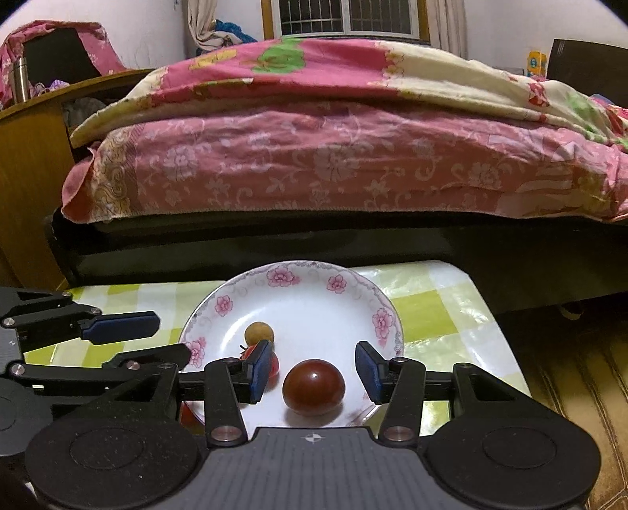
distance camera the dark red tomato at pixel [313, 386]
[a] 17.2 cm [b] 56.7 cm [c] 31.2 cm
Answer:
a
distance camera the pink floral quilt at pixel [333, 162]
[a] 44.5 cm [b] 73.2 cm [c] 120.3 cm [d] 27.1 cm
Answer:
d
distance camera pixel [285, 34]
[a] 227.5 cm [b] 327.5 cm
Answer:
a
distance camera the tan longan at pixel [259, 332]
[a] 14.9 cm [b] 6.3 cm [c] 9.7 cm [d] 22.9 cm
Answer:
d
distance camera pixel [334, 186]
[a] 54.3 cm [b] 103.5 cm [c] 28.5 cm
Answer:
c
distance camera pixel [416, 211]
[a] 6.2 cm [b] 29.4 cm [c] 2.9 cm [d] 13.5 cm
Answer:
b
